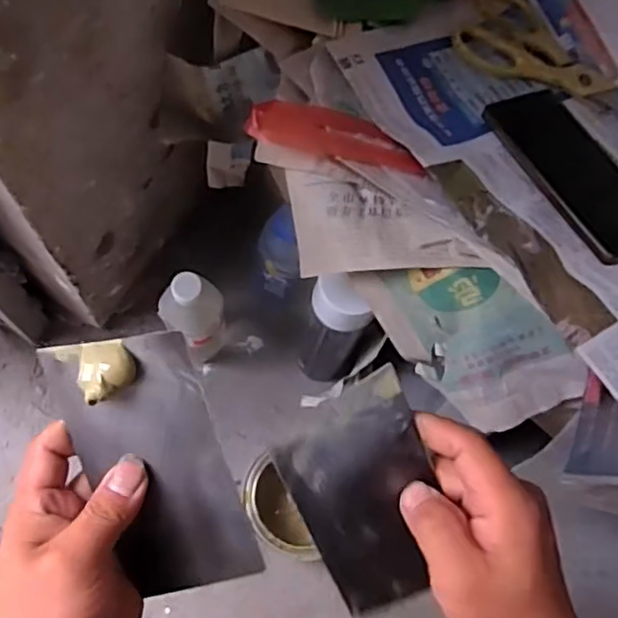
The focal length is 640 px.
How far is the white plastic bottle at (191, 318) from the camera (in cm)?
74.0
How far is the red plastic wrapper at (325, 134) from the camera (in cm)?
49.1
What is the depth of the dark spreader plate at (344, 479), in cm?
33.8
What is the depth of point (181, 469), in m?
0.304
